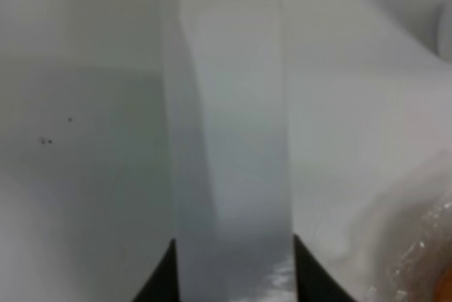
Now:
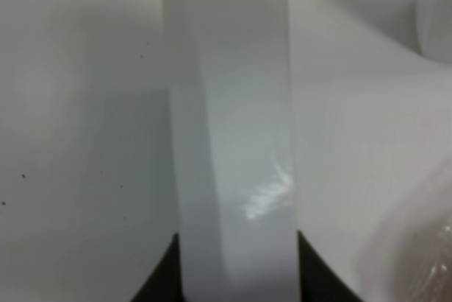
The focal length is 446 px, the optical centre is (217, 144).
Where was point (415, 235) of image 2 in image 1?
[403, 214]
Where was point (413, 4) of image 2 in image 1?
[439, 6]
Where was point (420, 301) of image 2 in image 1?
[397, 269]
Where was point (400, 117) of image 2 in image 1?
[409, 111]
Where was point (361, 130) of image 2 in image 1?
[373, 118]
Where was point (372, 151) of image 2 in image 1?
[379, 138]
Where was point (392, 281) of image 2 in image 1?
[376, 249]
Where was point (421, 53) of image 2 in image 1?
[438, 54]
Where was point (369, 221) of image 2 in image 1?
[366, 198]
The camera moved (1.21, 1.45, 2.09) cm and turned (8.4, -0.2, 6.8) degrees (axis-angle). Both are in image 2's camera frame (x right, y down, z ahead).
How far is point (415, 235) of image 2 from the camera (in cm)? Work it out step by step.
Same point in image 1: (403, 214)
Lens distortion: small
With the camera's turn undone = (403, 214) rotated by (-8.4, 0.2, -6.8) degrees = (422, 259)
Shift in y = 259 − 235 = 24 px
Pixels from centre = 259 − 144 = 115 px
Depth = (focal length × move down − pixels from centre × move ahead) ÷ shift = (446 × 1.45 − 115 × 2.09) ÷ 24 = (646.7 − 240.35) ÷ 24 = 406.35 ÷ 24 = 16.9 cm
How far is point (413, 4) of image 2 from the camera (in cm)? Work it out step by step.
Same point in image 1: (439, 6)
Lens distortion: small
With the camera's turn undone = (439, 6) rotated by (-8.4, 0.2, -6.8) degrees = (419, 51)
Shift in y = 51 − 4 = 47 px
Pixels from centre = 51 − 144 = -93 px
Depth = (focal length × move down − pixels from centre × move ahead) ÷ shift = (446 × 1.45 − (-93) × 2.09) ÷ 47 = (646.7 − (-194.37)) ÷ 47 = 841.07 ÷ 47 = 17.9 cm
